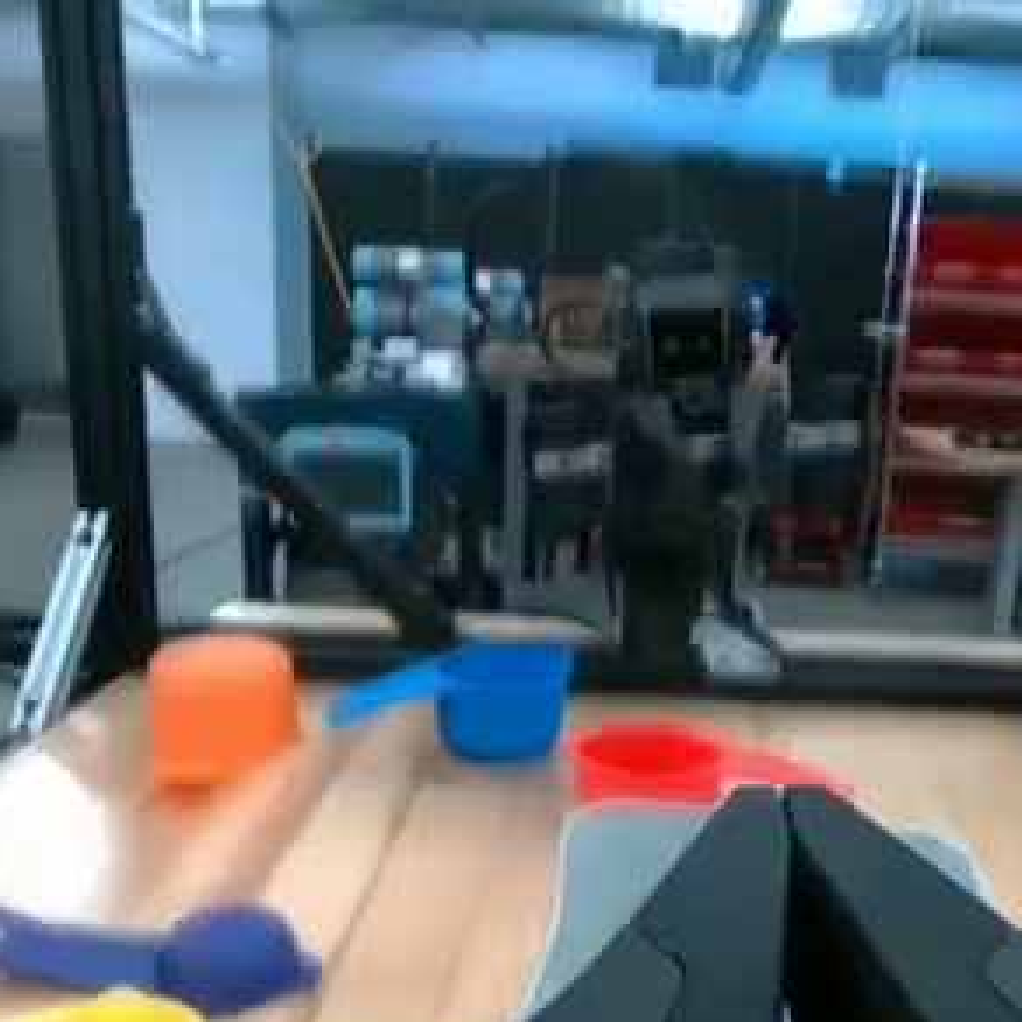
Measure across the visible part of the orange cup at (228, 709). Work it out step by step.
True size ≈ 7.5 cm
Edges: (148, 715), (295, 705)
Apparent size = sqrt((295 - 148)^2 + (715 - 705)^2) = 147 px
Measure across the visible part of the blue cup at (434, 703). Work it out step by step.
True size ≈ 12.5 cm
Edges: (334, 703), (565, 703)
Apparent size = 565 - 334 = 231 px
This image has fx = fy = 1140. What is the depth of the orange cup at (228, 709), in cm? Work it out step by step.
Depth = focal length * true size / apparent size = 1140 * 7.5 / 147 = 58.2 cm
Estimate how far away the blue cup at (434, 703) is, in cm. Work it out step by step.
Depth = focal length * true size / apparent size = 1140 * 12.5 / 231 = 61.7 cm
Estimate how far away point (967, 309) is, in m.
3.926
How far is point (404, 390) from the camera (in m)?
2.640
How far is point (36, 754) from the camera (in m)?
0.611
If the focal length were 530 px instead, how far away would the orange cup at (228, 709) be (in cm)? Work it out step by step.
Depth = focal length * true size / apparent size = 530 * 7.5 / 147 = 27.0 cm
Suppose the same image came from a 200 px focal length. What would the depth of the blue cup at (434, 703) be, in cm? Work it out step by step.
Depth = focal length * true size / apparent size = 200 * 12.5 / 231 = 10.8 cm
